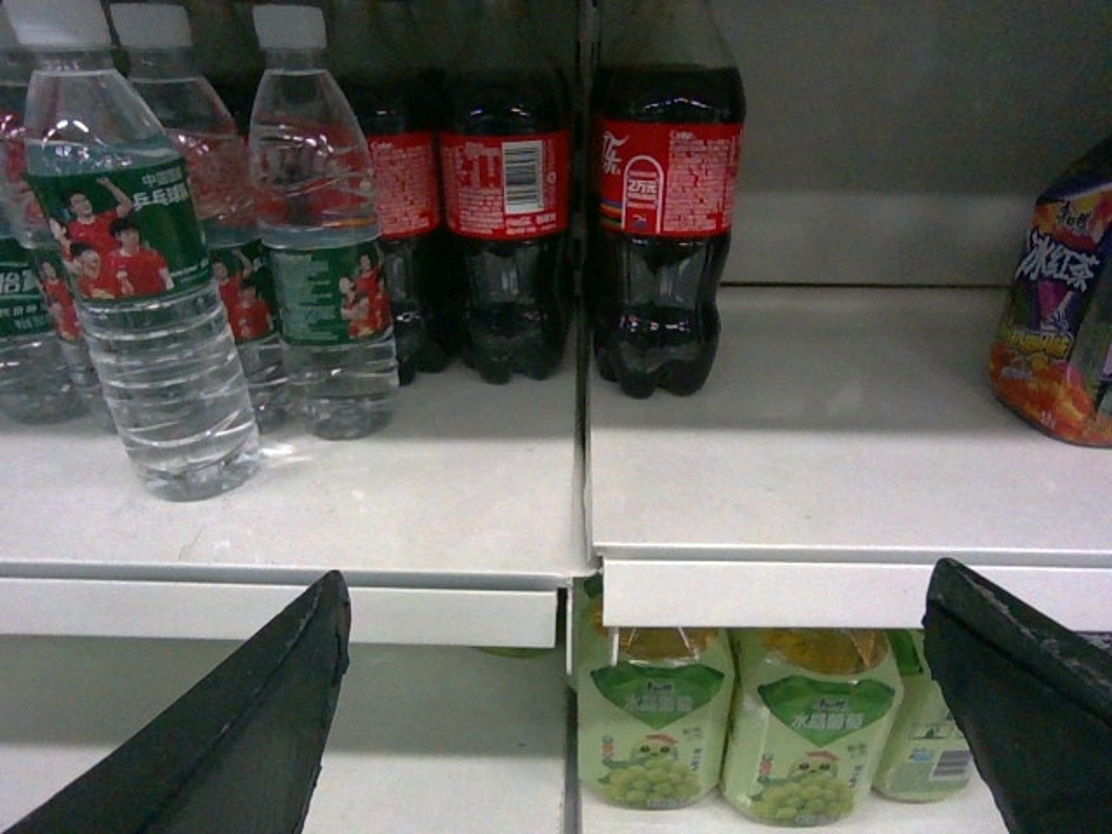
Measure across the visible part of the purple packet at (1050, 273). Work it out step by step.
Real size ≈ 14.0 cm
Edge pixels: (1050, 186), (1050, 435)
Size in the image = 435 - 186 = 249 px
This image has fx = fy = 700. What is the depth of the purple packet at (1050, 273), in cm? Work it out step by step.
Depth = focal length × real size / size in the image = 700 × 14.0 / 249 = 39.4 cm
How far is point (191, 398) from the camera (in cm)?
33.2
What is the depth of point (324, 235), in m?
0.351
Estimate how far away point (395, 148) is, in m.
0.393
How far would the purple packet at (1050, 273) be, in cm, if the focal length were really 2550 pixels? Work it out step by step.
Depth = focal length × real size / size in the image = 2550 × 14.0 / 249 = 143.4 cm
